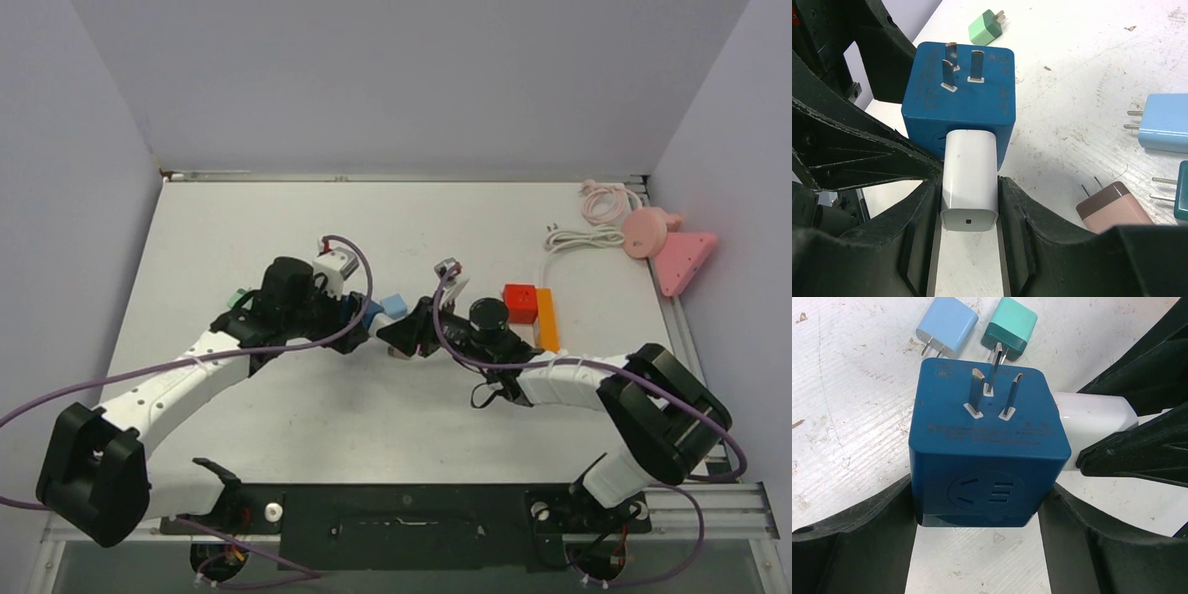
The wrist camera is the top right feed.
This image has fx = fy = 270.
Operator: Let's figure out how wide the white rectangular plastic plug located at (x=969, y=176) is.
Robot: 2.5 cm
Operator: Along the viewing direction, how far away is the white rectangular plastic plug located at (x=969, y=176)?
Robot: 12.4 cm
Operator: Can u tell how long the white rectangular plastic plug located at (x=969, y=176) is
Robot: 5.1 cm
